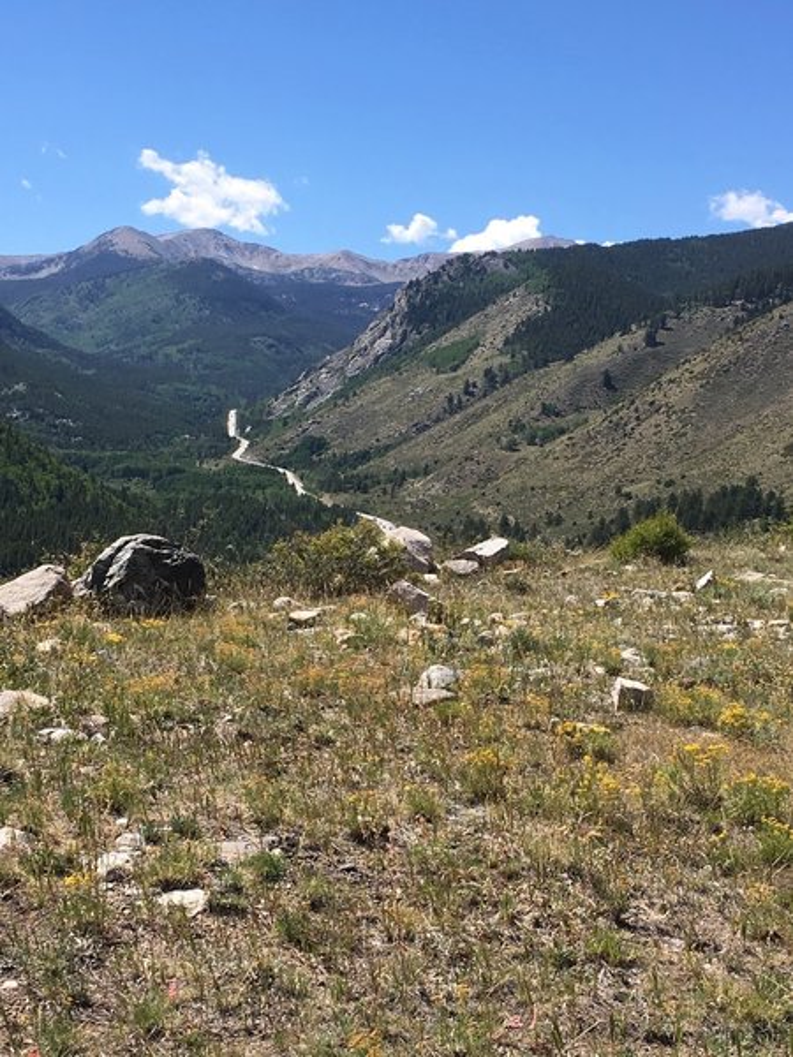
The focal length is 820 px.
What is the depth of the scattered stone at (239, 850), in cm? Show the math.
Edge pixels: (217, 854), (261, 848)
Actual span ≈ 36.6 cm
Span in the image = √((261 - 217)² + (854 - 848)²) = 44 px
Distance from the camera = focal length · actual span / span in the image = 820 · 36.6 / 44 = 682.1 cm
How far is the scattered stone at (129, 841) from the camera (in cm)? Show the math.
Edge pixels: (114, 843), (145, 843)
Actual span ≈ 26.3 cm
Span in the image = 145 - 114 = 31 px
Distance from the camera = focal length · actual span / span in the image = 820 · 26.3 / 31 = 695.7 cm
